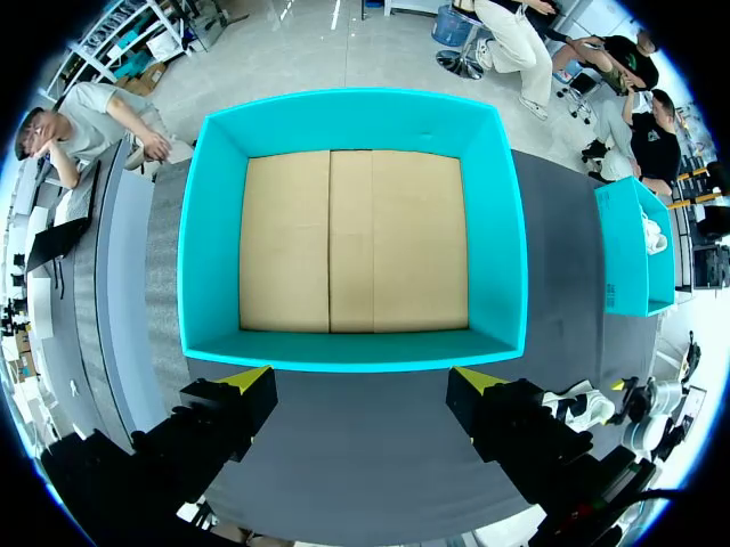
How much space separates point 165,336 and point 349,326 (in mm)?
373

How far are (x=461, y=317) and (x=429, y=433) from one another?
213mm

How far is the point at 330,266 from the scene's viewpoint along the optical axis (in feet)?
1.122

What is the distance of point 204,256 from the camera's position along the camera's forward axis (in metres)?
0.249

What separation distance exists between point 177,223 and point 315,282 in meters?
0.306

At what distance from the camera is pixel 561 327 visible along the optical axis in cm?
34.7

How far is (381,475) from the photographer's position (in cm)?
34.4

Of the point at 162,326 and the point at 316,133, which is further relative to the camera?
the point at 162,326

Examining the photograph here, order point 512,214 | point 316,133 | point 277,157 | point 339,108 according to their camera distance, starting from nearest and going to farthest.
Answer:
point 512,214 → point 339,108 → point 316,133 → point 277,157

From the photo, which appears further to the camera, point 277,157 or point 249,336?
point 277,157

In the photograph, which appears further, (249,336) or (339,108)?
(249,336)

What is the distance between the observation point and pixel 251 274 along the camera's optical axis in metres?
0.340

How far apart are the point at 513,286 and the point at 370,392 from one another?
25.7 centimetres

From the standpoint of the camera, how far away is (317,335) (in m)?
0.325

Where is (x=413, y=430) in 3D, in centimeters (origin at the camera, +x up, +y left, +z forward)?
(-25.6, -8.5, 34.5)

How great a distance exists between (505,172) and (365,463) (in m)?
0.497

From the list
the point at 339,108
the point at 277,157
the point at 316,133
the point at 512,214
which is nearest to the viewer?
the point at 512,214

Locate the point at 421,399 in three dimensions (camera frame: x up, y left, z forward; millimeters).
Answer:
(-193, -94, 345)

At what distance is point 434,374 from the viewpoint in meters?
0.346

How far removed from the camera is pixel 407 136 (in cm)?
30.0

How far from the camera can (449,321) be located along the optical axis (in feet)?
1.122

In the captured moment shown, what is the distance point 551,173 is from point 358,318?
1.584ft

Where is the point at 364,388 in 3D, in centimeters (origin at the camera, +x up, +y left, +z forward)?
(-16.7, -0.2, 34.5)
